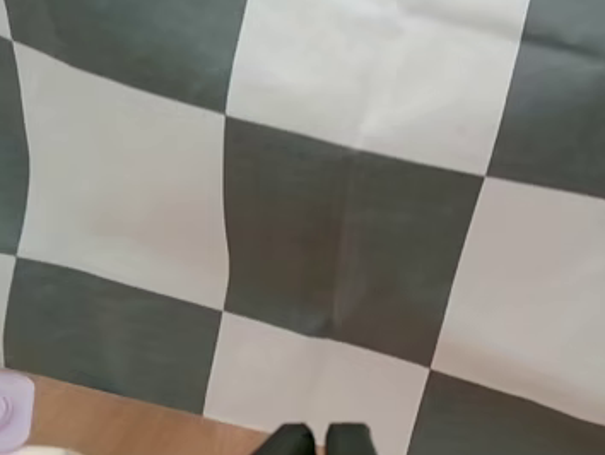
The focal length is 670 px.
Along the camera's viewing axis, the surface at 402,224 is 40.8 centimeters out.
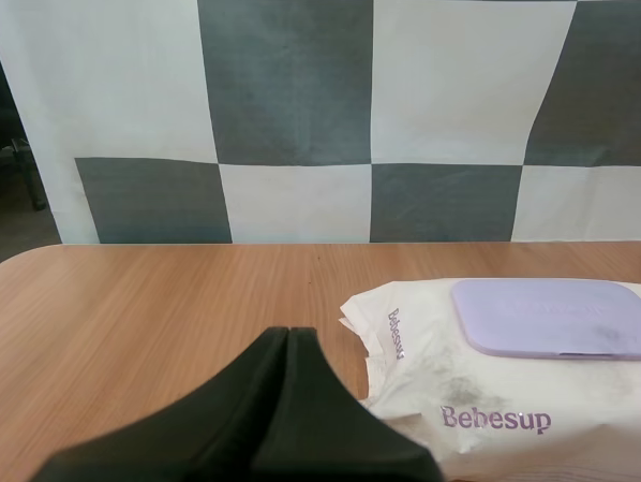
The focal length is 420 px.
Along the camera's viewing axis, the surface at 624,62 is 33.0 centimeters out.
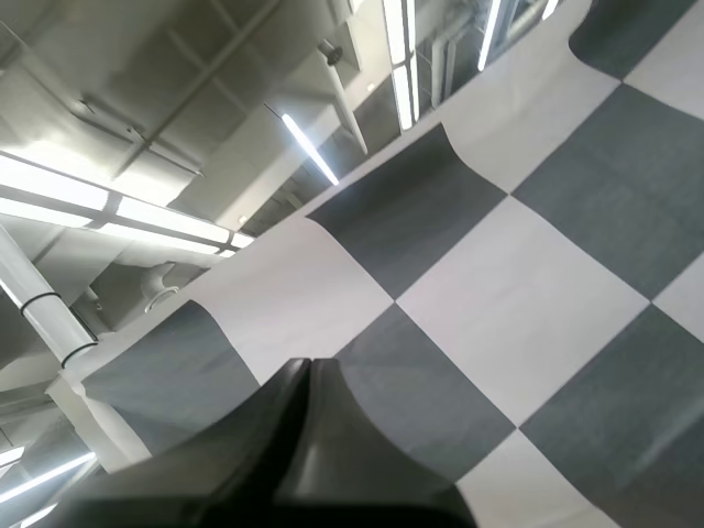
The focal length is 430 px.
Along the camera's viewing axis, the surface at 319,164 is 365.5 centimeters out.
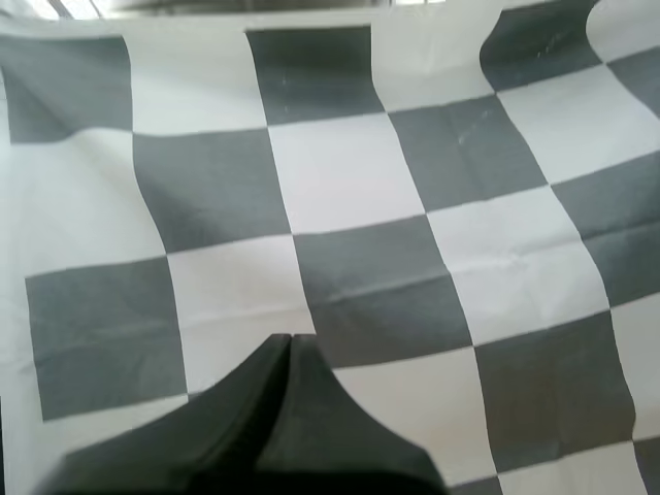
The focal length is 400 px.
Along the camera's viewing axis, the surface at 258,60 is 51.0 centimeters out.
